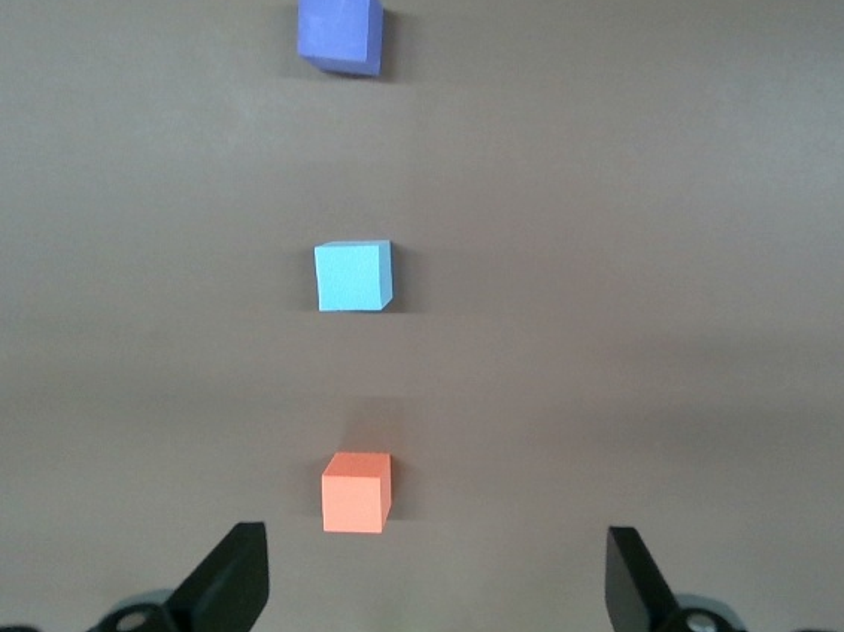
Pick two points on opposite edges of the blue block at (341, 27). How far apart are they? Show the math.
Actual size ≈ 7.2 cm
Endpoints: (299, 24), (382, 30)
Apparent size = √((382 - 299)² + (30 - 24)²) = 83 px
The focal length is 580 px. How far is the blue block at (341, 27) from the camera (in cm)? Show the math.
Depth = focal length × actual size / apparent size = 580 × 7.2 / 83 = 50.3 cm
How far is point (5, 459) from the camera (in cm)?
64.3
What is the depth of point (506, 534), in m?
0.659
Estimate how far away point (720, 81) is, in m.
0.546
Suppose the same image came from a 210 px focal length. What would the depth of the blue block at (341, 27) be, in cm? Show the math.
Depth = focal length × actual size / apparent size = 210 × 7.2 / 83 = 18.2 cm
